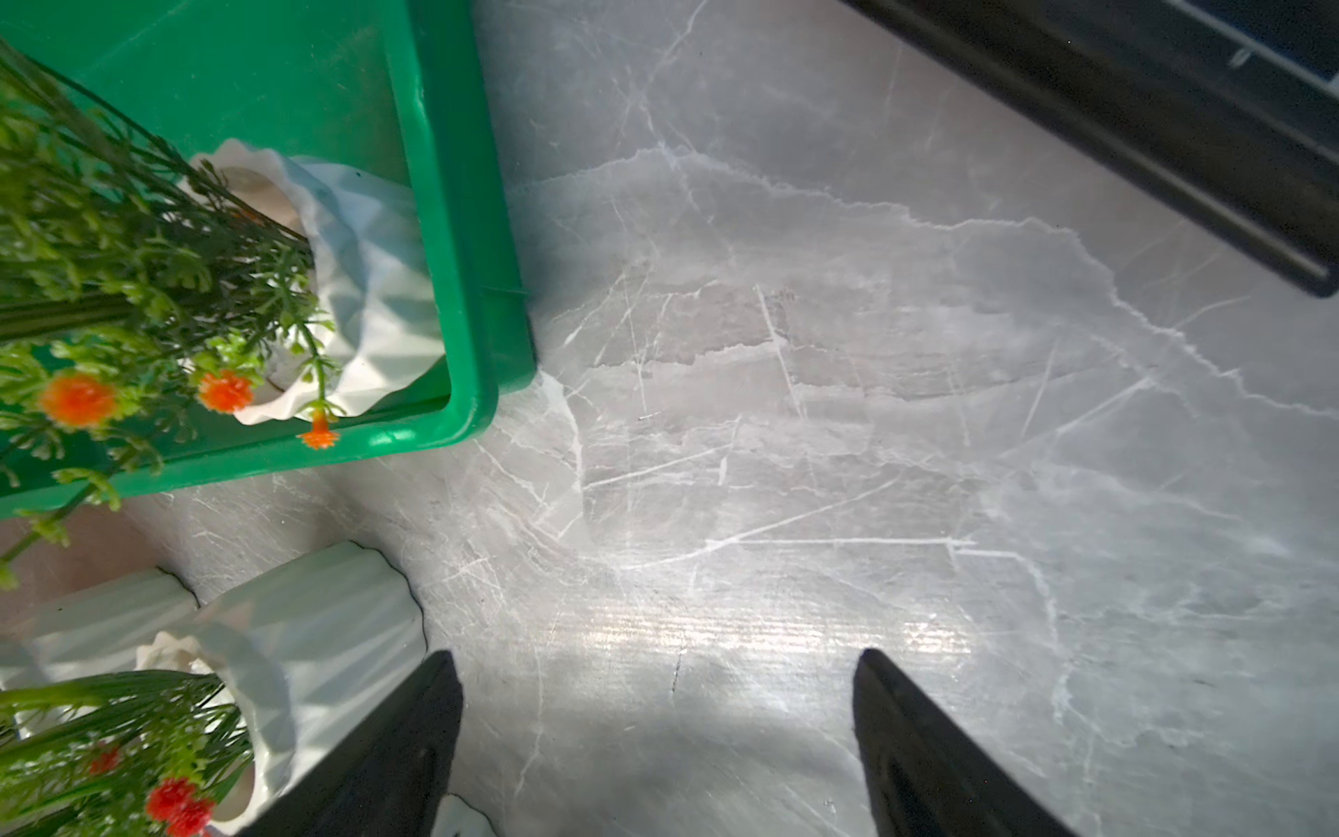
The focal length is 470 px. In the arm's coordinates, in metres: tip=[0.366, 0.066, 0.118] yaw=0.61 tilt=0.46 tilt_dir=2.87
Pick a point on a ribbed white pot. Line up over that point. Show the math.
Ribbed white pot: at (351, 210)
Spot straight below the gripper: (734, 508)
Error right in the image ≈ -0.113 m
Error up in the image ≈ 0.102 m
Image right, in the arm's axes = (cos(yaw), sin(yaw)) = (cos(0.61), sin(0.61)) = (0.820, 0.573)
Image up, in the arm's axes = (-sin(yaw), cos(yaw)) = (-0.573, 0.820)
Move = error right × image right + error up × image up = -0.113 × (0.820, 0.573) + 0.102 × (-0.573, 0.820) = (-0.151, 0.019) m
Goal = tip + move = (0.366, 0.066) + (-0.151, 0.019) = (0.215, 0.085) m
Length of the move = √((-0.151)² + 0.019²) = 0.152 m
Lined up already (within 0.02 m)? 0.152 ≥ 0.02, so no
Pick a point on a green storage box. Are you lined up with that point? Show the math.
Green storage box: at (351, 82)
Spot straight below the gripper: (734, 508)
Error right in the image ≈ -0.186 m
Error up in the image ≈ 0.180 m
Image right, in the arm's axes = (cos(yaw), sin(yaw)) = (cos(0.61), sin(0.61)) = (0.820, 0.573)
Image up, in the arm's axes = (-sin(yaw), cos(yaw)) = (-0.573, 0.820)
Move = error right × image right + error up × image up = -0.186 × (0.820, 0.573) + 0.180 × (-0.573, 0.820) = (-0.256, 0.041) m
Goal = tip + move = (0.366, 0.066) + (-0.256, 0.041) = (0.110, 0.107) m
Length of the move = √((-0.256)² + 0.041²) = 0.259 m
Lined up (within 0.02 m)? 0.259 ≥ 0.02, so no
